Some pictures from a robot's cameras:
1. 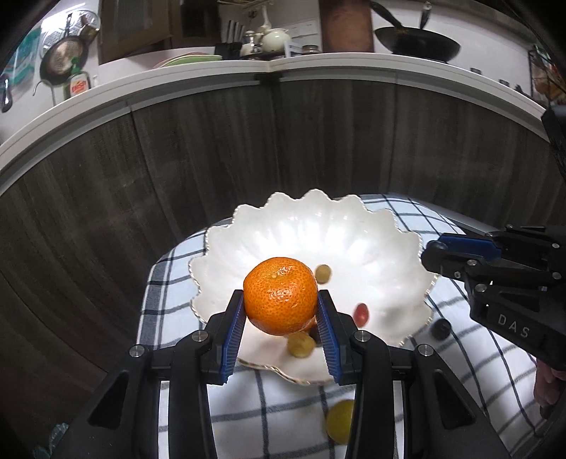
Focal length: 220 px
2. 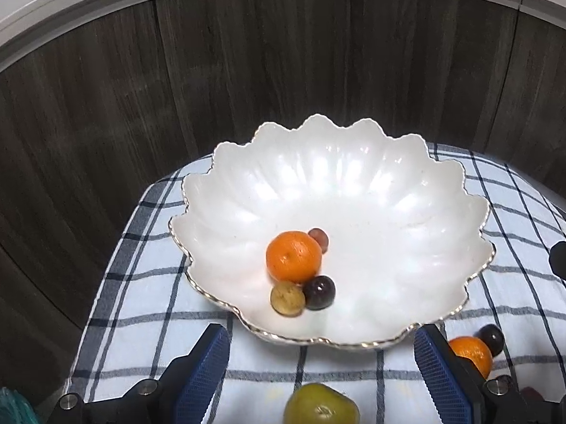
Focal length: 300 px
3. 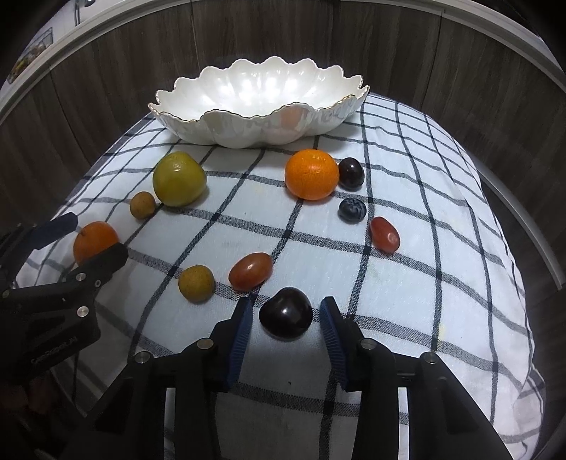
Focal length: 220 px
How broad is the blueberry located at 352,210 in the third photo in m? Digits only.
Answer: 0.022
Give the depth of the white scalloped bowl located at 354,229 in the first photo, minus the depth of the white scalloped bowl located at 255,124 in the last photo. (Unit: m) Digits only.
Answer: 0.161
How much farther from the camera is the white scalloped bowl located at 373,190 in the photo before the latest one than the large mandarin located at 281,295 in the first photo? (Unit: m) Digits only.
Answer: 0.236
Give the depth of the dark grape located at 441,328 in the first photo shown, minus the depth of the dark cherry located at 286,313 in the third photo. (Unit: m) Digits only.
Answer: 0.077
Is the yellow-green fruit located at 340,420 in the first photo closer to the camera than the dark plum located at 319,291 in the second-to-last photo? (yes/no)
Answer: Yes.
